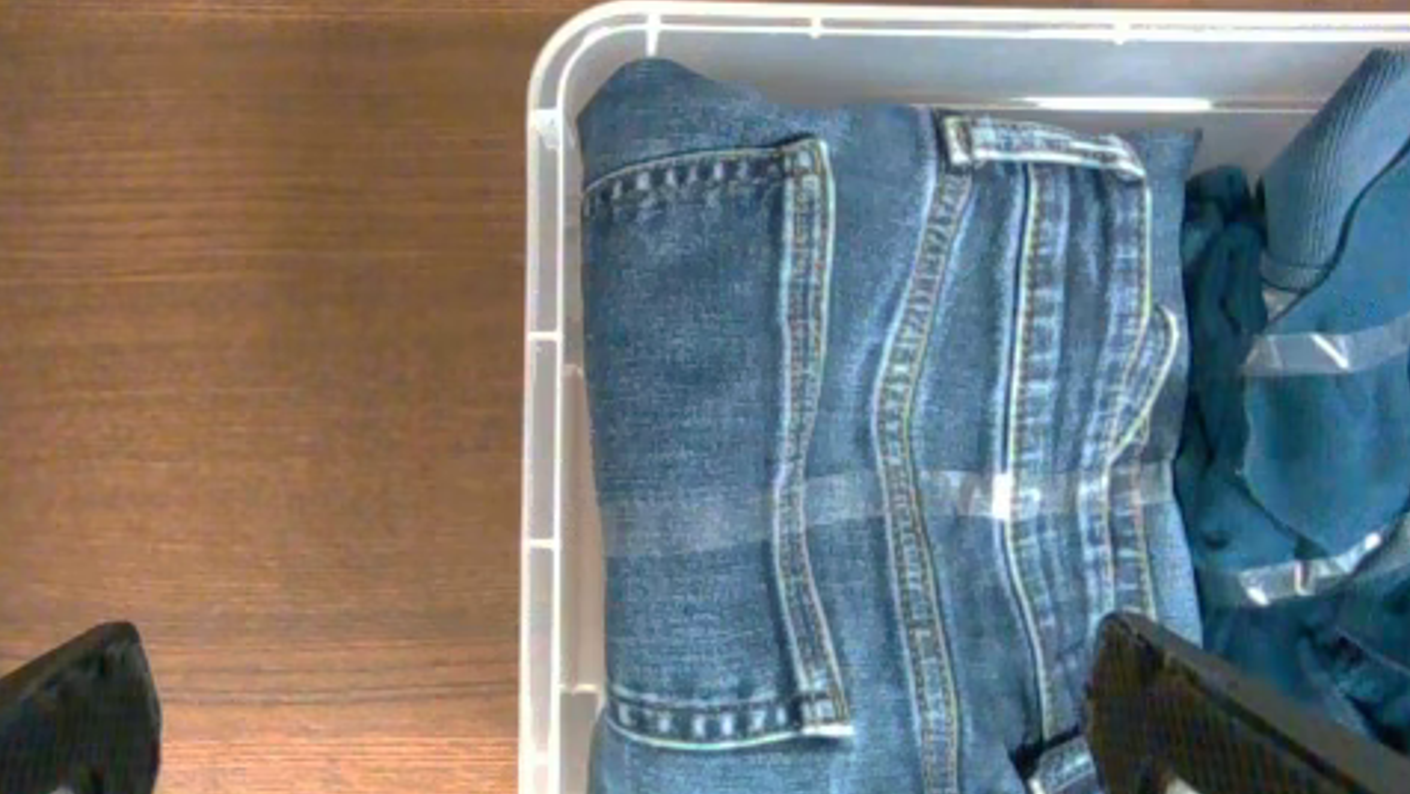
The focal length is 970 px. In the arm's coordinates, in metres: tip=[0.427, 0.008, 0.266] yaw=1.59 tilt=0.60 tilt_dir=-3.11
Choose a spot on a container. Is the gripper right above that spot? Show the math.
Container: at (1103, 72)
Where the gripper would land: (628, 558)
Gap right in the picture ~ 0.132 m
Gap up in the picture ~ 0.132 m
Picture right, in the arm's axes = (cos(yaw), sin(yaw)) = (cos(1.59), sin(1.59)) = (-0.019, 1.000)
Picture up, in the arm's axes = (-sin(yaw), cos(yaw)) = (-1.000, -0.019)
Move = gap right * picture right + gap up * picture up = 0.132 * (-0.019, 1.000) + 0.132 * (-1.000, -0.019) = (-0.135, 0.129) m
New position = tip + move = (0.427, 0.008) + (-0.135, 0.129) = (0.292, 0.137) m
Length of the move = sqrt((-0.135)**2 + 0.129**2) = 0.187 m
Lined up (within 0.02 m)? 0.187 >= 0.02, so no
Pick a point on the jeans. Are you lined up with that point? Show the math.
Jeans: at (884, 324)
Where the gripper would land: (628, 558)
Gap right in the picture ~ 0.068 m
Gap up in the picture ~ 0.061 m
Picture right, in the arm's axes = (cos(yaw), sin(yaw)) = (cos(1.59), sin(1.59)) = (-0.019, 1.000)
Picture up, in the arm's axes = (-sin(yaw), cos(yaw)) = (-1.000, -0.019)
Move = gap right * picture right + gap up * picture up = 0.068 * (-0.019, 1.000) + 0.061 * (-1.000, -0.019) = (-0.062, 0.067) m
New position = tip + move = (0.427, 0.008) + (-0.062, 0.067) = (0.365, 0.075) m
Length of the move = sqrt((-0.062)**2 + 0.067**2) = 0.091 m
Lined up (within 0.02 m)? 0.091 >= 0.02, so no
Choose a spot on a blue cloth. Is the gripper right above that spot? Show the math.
Blue cloth: at (1358, 490)
Where the gripper would land: (628, 558)
Gap right in the picture ~ 0.216 m
Gap up in the picture ~ 0.017 m
Picture right, in the arm's axes = (cos(yaw), sin(yaw)) = (cos(1.59), sin(1.59)) = (-0.019, 1.000)
Picture up, in the arm's axes = (-sin(yaw), cos(yaw)) = (-1.000, -0.019)
Move = gap right * picture right + gap up * picture up = 0.216 * (-0.019, 1.000) + 0.017 * (-1.000, -0.019) = (-0.021, 0.216) m
New position = tip + move = (0.427, 0.008) + (-0.021, 0.216) = (0.406, 0.224) m
Length of the move = sqrt((-0.021)**2 + 0.216**2) = 0.217 m
Lined up (within 0.02 m)? 0.217 >= 0.02, so no
